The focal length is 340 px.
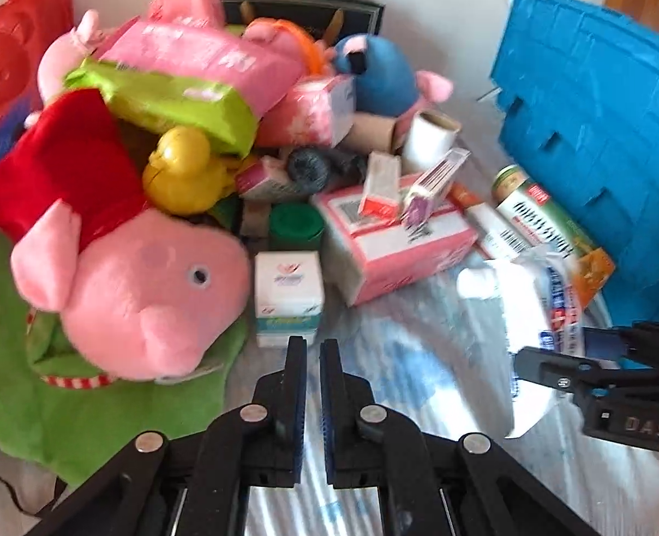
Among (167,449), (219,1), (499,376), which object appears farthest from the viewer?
(219,1)

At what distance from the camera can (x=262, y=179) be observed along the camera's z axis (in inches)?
8.05

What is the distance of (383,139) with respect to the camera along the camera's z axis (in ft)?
0.957

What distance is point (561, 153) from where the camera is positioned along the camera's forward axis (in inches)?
12.43

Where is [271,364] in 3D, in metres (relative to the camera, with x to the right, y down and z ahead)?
(-0.036, 0.061, 0.203)

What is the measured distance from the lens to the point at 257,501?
0.147 metres

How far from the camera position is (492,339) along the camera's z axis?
0.791 ft

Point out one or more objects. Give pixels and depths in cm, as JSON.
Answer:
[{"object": "pink pig plush", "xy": [148, 286], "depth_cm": 13.2}, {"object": "yellow duck", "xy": [183, 172], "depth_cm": 16.7}]

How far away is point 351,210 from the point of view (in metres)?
0.232

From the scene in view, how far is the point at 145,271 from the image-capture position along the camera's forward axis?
13.4 centimetres

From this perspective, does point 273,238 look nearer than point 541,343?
No

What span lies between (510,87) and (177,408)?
1.830 ft

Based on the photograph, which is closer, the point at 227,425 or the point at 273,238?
the point at 227,425

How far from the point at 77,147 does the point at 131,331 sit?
4.11 inches

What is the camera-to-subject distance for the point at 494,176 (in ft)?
1.361

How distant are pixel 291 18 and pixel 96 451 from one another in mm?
519

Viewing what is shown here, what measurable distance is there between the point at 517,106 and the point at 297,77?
0.375 metres

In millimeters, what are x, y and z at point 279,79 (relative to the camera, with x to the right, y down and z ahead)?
(-33, -130, 204)
